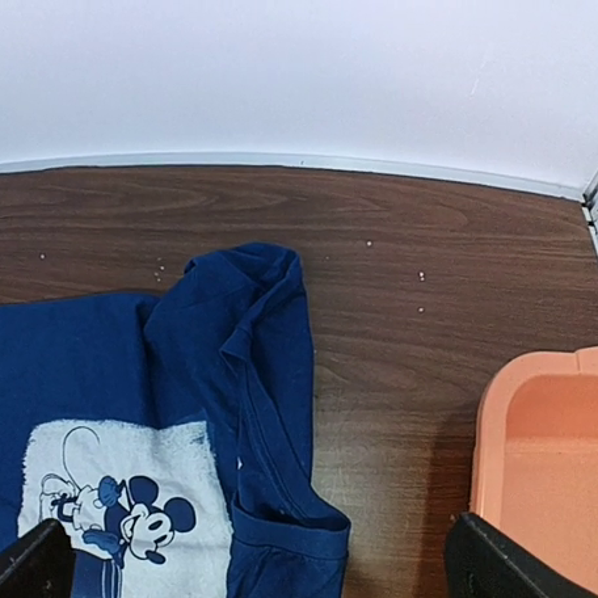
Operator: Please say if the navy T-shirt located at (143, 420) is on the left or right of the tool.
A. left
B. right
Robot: A.
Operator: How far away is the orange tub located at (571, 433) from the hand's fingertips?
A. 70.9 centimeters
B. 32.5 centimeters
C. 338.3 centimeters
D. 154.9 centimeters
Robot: B.
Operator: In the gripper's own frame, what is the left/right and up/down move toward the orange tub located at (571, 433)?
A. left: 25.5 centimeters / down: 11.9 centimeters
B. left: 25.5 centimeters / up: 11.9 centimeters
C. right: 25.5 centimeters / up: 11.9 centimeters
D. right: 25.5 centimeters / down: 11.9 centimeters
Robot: D.
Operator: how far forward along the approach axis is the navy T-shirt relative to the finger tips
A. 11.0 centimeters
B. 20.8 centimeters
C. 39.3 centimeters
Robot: B.
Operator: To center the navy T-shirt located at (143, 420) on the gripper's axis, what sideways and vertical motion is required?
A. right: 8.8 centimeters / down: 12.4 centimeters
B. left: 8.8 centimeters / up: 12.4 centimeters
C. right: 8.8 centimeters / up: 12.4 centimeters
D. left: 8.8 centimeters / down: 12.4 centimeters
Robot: D.
